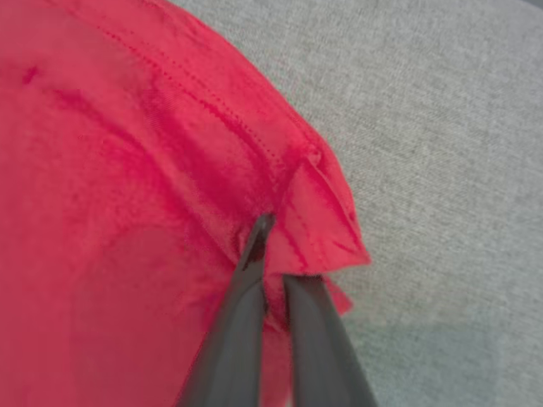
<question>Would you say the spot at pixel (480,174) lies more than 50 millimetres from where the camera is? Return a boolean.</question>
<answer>True</answer>
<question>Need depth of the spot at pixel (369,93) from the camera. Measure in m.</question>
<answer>0.119 metres.</answer>
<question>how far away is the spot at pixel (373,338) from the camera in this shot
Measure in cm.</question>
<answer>11.5 centimetres.</answer>
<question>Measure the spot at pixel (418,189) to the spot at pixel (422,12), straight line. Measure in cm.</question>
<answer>7.7 centimetres.</answer>
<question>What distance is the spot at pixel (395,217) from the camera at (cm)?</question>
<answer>11.6 centimetres.</answer>
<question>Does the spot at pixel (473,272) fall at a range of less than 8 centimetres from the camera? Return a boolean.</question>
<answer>False</answer>
